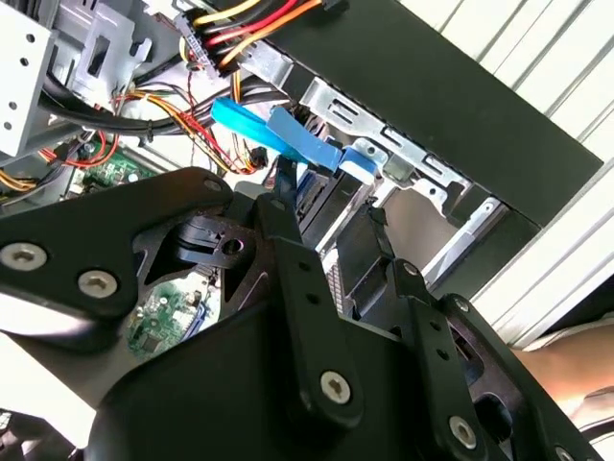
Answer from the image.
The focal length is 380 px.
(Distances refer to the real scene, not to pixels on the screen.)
**Distance between the spot at (15, 372) and the spot at (219, 335) please
A rough figure will do.**
32 mm.

**How far does the spot at (15, 372) lie from the point of view of this shot? A rough figure will do.**
60 mm.

**Please identify which of the spot at (219, 335) and the spot at (186, 227) is nearest the camera.**
The spot at (219, 335).

**Give me the range from the camera to the spot at (542, 240). A rough figure will do.**
366 mm.

**Give an estimate of the distance between the spot at (526, 27) and the spot at (542, 240). A rough figure will do.**
194 mm.

**How far off is the spot at (202, 373) from whoever took this picture? A rough figure will do.**
62 mm.

